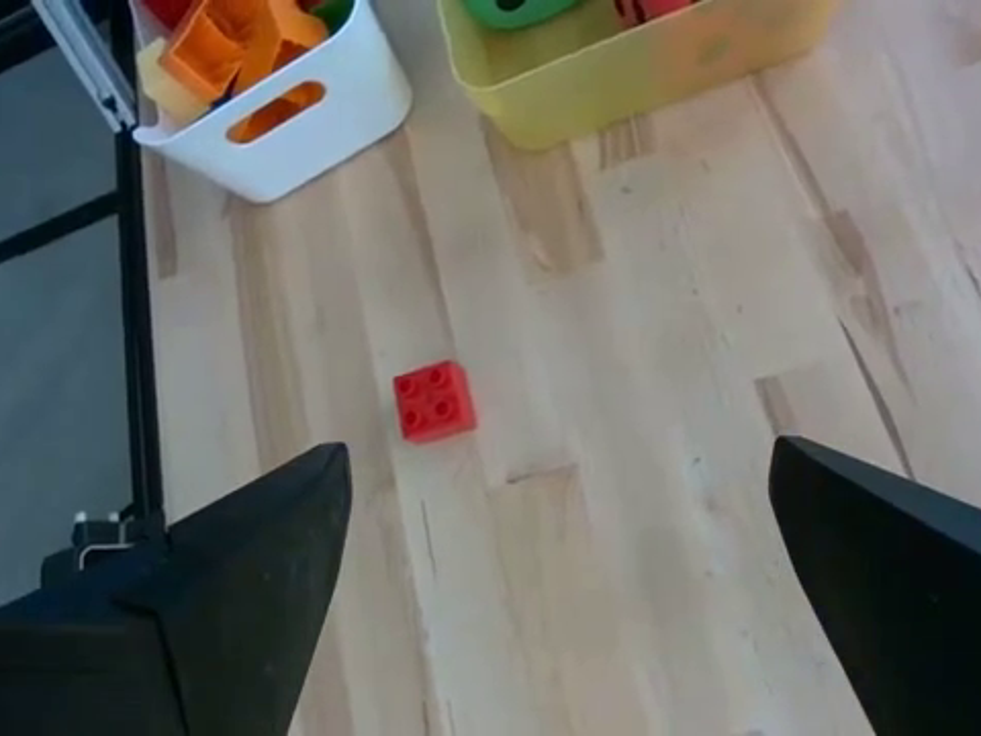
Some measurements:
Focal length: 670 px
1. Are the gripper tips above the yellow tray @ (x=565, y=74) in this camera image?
No.
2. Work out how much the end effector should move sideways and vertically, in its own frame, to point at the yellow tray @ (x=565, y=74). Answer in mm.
Right 13 millimetres, up 74 millimetres.
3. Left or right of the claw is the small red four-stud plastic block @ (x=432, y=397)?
Left.
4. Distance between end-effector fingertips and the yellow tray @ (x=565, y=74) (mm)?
Roughly 256 millimetres.
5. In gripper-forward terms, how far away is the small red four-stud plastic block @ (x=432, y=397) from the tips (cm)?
Roughly 20.0 centimetres.
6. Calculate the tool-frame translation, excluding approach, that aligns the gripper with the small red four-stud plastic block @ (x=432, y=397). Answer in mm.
Left 50 millimetres, down 72 millimetres.
